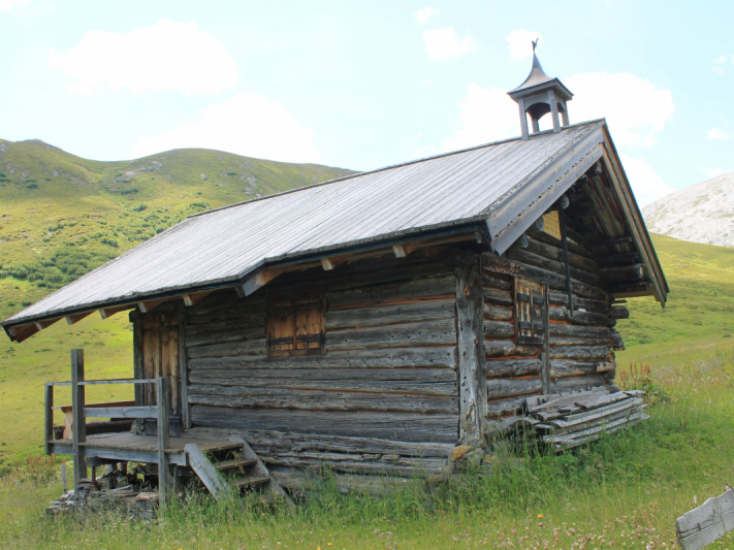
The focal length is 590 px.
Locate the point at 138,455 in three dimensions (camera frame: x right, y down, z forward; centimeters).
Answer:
(-357, 282, 921)

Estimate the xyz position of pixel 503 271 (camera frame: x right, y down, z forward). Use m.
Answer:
(1.98, -0.04, 8.62)

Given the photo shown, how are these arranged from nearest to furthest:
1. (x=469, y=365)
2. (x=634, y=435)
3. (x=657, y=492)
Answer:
(x=657, y=492) → (x=469, y=365) → (x=634, y=435)

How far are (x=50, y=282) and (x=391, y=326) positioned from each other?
5199 cm

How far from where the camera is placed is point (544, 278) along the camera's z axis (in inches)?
396

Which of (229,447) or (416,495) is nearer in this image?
(416,495)

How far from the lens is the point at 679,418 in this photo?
1028 cm

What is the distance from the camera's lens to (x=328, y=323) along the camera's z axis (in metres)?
8.92

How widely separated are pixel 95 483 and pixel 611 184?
1042cm

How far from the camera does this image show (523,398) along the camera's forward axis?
28.8ft

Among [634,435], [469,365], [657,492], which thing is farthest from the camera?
[634,435]

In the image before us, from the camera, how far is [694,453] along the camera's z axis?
831 centimetres

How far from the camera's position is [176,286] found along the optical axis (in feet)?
27.9

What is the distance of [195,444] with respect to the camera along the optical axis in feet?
28.8

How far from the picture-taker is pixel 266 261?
7998 millimetres

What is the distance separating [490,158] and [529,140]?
3.91 ft

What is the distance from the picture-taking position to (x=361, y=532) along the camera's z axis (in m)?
6.53

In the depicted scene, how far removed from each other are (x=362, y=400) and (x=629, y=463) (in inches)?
142

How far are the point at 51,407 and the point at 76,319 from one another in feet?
5.60

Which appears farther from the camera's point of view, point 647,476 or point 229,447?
point 229,447

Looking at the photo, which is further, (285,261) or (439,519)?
(285,261)

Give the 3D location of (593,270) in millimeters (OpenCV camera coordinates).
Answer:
(4735, -86, 12478)

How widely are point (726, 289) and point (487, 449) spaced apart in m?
62.6
